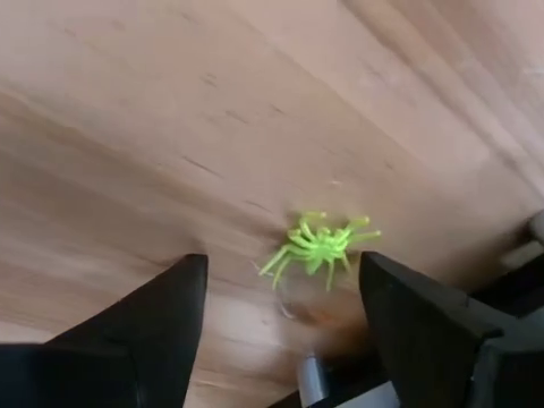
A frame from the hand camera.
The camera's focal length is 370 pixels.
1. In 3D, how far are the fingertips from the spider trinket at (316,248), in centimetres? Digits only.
1.0
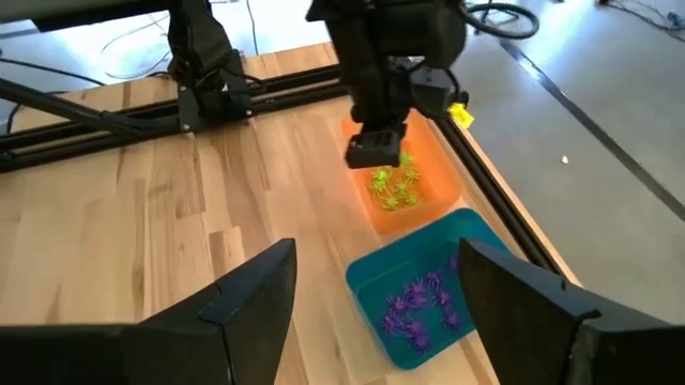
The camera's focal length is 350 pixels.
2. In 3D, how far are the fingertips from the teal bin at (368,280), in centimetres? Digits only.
34.7
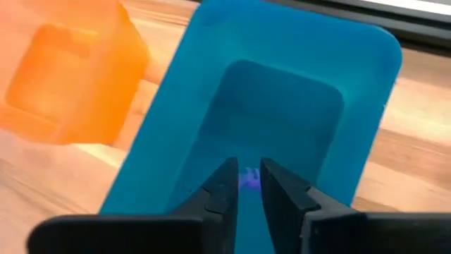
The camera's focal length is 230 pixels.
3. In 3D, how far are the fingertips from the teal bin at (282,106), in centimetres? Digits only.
9.8
